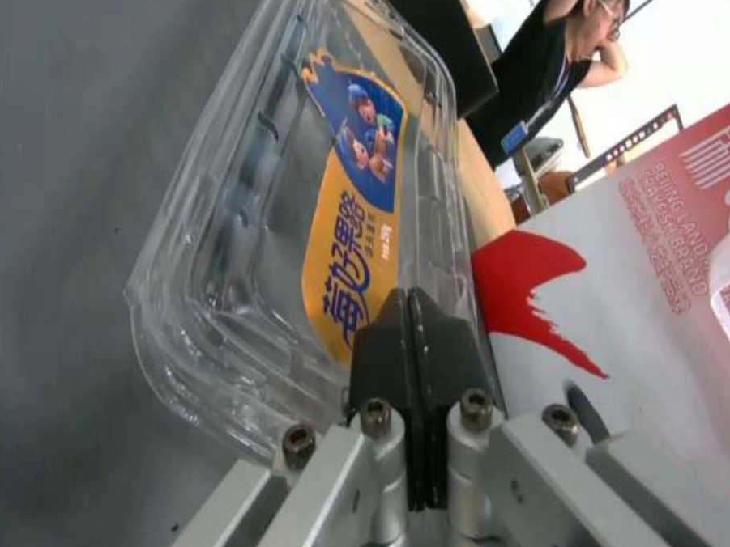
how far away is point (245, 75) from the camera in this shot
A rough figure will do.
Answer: The depth is 7 in.
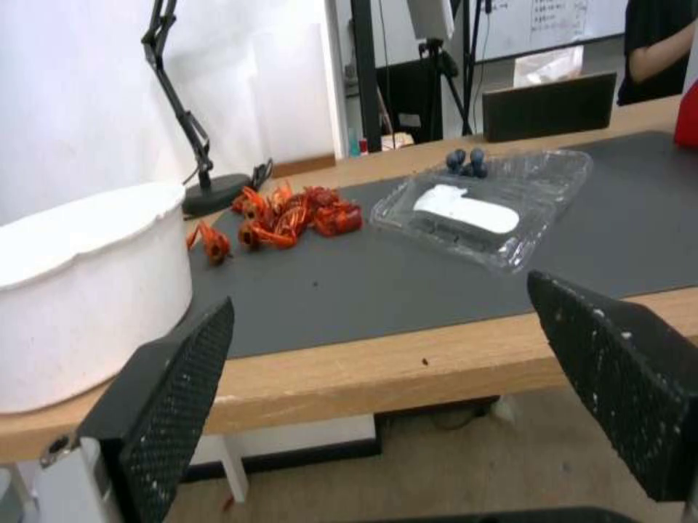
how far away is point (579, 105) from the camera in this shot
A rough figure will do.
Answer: The depth is 27 in.
